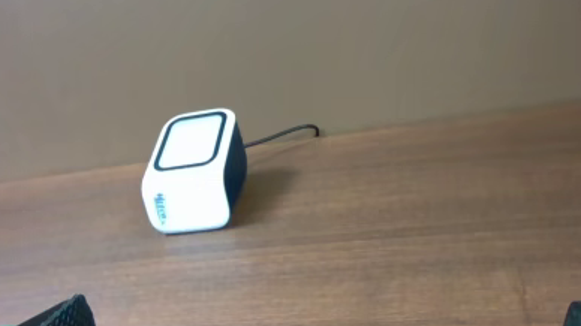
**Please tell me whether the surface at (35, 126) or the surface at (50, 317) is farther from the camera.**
surface at (35, 126)

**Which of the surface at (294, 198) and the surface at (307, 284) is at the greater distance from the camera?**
surface at (294, 198)

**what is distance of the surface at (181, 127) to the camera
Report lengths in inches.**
21.8

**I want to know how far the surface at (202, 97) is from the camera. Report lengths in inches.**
25.9

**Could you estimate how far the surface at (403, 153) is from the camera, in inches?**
21.9

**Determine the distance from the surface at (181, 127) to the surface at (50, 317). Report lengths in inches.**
18.8

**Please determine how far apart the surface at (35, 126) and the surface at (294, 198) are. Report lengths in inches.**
17.1

